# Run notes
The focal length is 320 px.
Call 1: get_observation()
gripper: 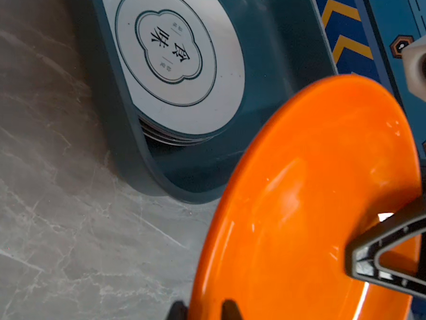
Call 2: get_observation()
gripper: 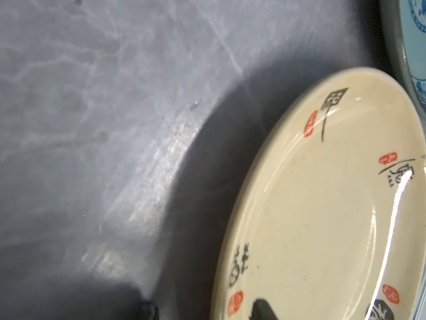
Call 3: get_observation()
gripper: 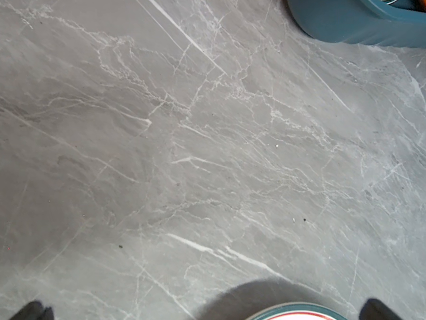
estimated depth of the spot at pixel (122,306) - 18 centimeters
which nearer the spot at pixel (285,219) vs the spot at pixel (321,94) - The spot at pixel (285,219)
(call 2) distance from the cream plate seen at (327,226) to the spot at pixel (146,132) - 10 centimeters
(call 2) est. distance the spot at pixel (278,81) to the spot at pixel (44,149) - 8 centimeters
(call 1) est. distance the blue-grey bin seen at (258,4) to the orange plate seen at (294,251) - 42 centimeters
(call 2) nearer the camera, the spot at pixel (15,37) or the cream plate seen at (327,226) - The spot at pixel (15,37)
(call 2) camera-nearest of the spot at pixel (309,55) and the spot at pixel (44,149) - The spot at pixel (44,149)
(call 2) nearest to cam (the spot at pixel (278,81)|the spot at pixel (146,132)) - The spot at pixel (146,132)
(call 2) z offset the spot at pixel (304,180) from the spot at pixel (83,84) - 5 centimeters
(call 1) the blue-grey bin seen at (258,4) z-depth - 47 centimeters
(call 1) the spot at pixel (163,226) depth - 30 centimeters
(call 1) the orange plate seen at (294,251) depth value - 14 centimeters
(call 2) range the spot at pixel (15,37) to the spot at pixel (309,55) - 11 centimeters
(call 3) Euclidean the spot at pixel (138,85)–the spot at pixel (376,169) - 22 centimeters
